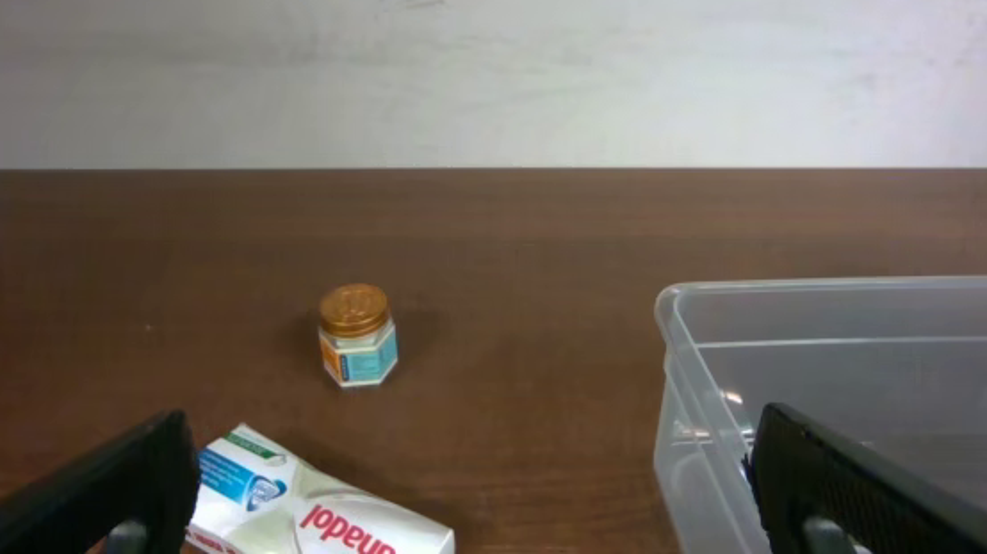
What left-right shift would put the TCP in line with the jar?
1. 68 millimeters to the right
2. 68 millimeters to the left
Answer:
2. 68 millimeters to the left
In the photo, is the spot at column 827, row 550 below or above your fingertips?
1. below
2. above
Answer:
1. below
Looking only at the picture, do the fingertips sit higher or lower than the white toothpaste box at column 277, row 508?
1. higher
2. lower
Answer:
1. higher
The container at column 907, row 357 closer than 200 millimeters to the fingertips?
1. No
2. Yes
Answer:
1. No
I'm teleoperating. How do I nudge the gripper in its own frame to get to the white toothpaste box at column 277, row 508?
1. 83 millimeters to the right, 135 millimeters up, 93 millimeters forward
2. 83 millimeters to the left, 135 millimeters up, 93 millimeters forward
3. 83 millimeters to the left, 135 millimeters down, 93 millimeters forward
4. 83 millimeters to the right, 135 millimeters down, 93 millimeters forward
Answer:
3. 83 millimeters to the left, 135 millimeters down, 93 millimeters forward
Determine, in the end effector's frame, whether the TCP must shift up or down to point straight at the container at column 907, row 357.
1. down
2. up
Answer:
1. down
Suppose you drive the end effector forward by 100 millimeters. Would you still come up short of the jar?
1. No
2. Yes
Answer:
2. Yes
